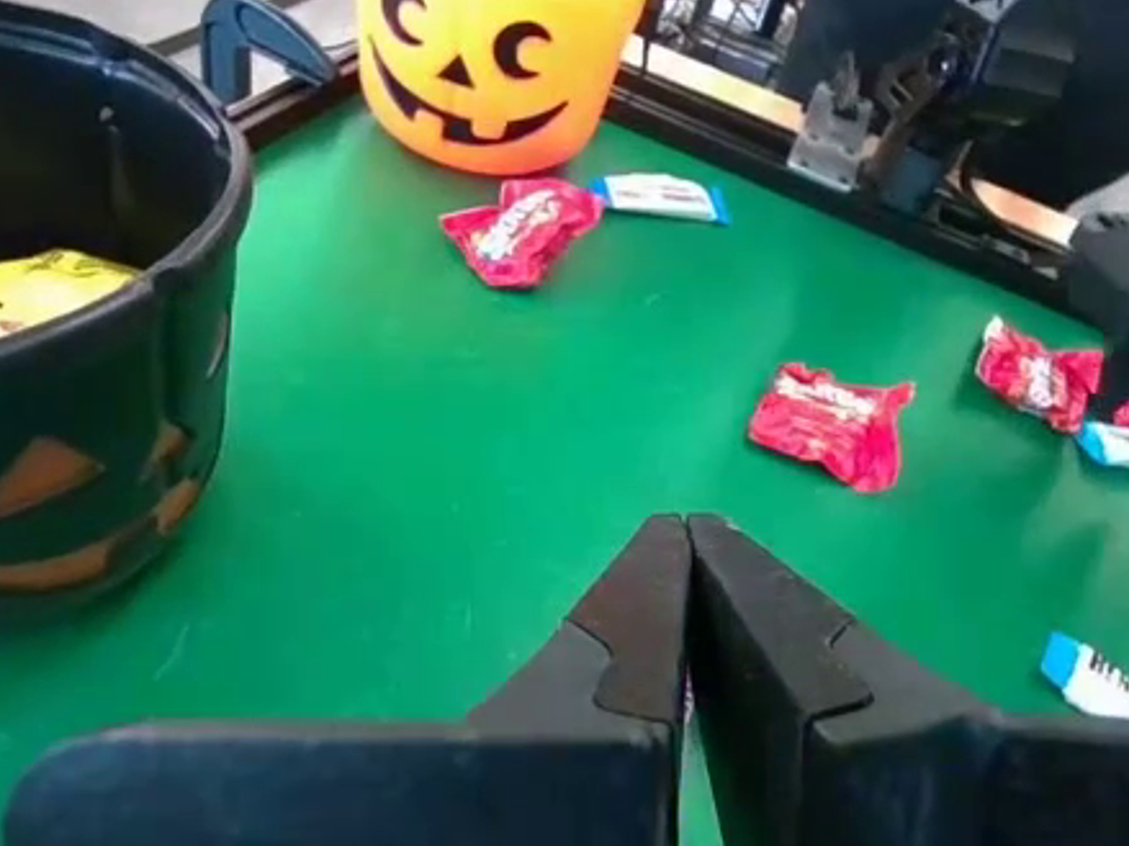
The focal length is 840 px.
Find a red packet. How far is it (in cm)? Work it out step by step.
Pixel: (824, 420)
Edges: (754, 413), (898, 440)
Size in pixels = √((898 - 754)² + (440 - 413)²) = 147 px
Physical size ≈ 7.4 cm
Distance = focal length · physical size / size in pixels = 840 · 7.4 / 147 = 42.3 cm
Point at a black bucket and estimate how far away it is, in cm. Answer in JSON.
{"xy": [1, 135], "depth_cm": 27.9}
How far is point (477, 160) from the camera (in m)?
0.487
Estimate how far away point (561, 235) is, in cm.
45.0
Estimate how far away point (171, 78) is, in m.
0.258
